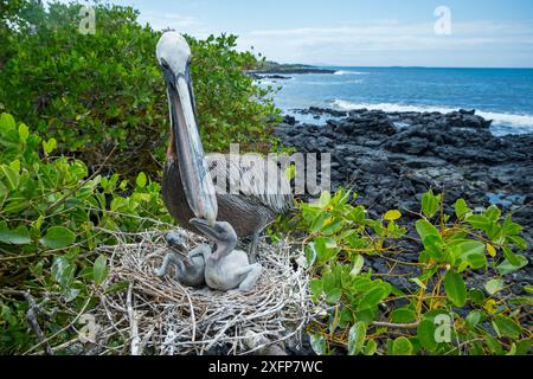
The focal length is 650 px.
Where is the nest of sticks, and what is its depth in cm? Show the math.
Position in the image: (198, 308)
Opposite edges: (101, 299), (309, 310)
Size in pixels = √((309 - 101)² + (310 - 299)²) = 208 px
Actual size ≈ 45.5 cm
Distance = focal length × actual size / size in pixels = 650 × 45.5 / 208 = 142.2 cm
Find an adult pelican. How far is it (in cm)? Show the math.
Position in the image: (194, 165)
Opposite edges: (156, 46), (254, 259)
Size in pixels = √((254 - 156)² + (259 - 46)²) = 234 px
Actual size ≈ 51.4 cm
Distance = focal length × actual size / size in pixels = 650 × 51.4 / 234 = 142.8 cm
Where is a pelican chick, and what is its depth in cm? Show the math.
Position in the image: (226, 259)
Opposite edges: (203, 219), (244, 290)
Size in pixels = √((244 - 203)² + (290 - 219)²) = 82 px
Actual size ≈ 19.1 cm
Distance = focal length × actual size / size in pixels = 650 × 19.1 / 82 = 151.4 cm
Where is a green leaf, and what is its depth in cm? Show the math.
Position in the image: (455, 288)
Opposite edges: (449, 271), (461, 306)
Size in pixels = √((461 - 449)² + (306 - 271)²) = 37 px
Actual size ≈ 7.5 cm
Distance = focal length × actual size / size in pixels = 650 × 7.5 / 37 = 131.8 cm
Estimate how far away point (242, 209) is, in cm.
163.3
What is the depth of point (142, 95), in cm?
229.8
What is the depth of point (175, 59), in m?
1.415
